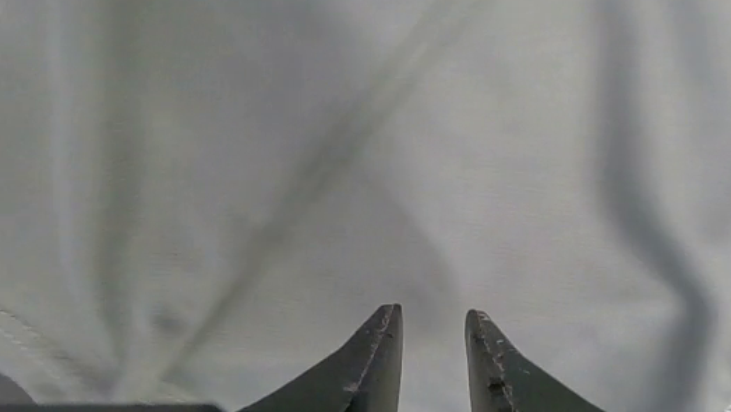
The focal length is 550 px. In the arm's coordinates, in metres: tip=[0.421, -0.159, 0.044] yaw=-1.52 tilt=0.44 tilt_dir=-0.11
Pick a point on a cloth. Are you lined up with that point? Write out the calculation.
Cloth: at (593, 127)
Spot straight below the gripper: (428, 275)
Gap right in the picture ≈ 0.047 m
Gap up in the picture ≈ 0.048 m
Picture right, in the arm's axes = (cos(yaw), sin(yaw)) = (cos(-1.52), sin(-1.52)) = (0.051, -0.999)
Picture up, in the arm's axes = (-sin(yaw), cos(yaw)) = (0.999, 0.051)
Move = gap right · picture right + gap up · picture up = 0.047 · (0.051, -0.999) + 0.048 · (0.999, 0.051) = (0.050, -0.045) m
Goal = tip + move = (0.421, -0.159) + (0.050, -0.045) = (0.471, -0.204) m
Distance to move = √(0.050² + (-0.045)²) = 0.067 m
Lined up (within 0.02 m)? 0.067 ≥ 0.02, so no
